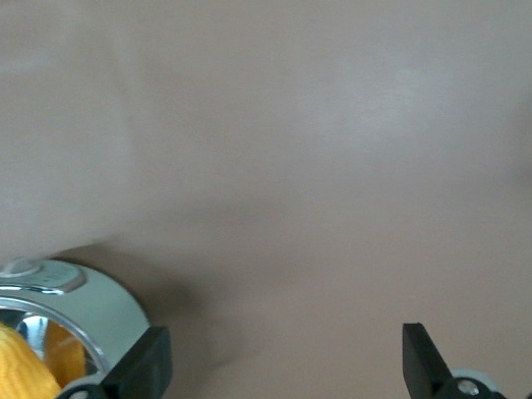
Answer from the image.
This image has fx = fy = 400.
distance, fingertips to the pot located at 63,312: 13.6 inches
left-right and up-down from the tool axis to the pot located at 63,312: left by 9.6 inches, then down by 3.8 inches
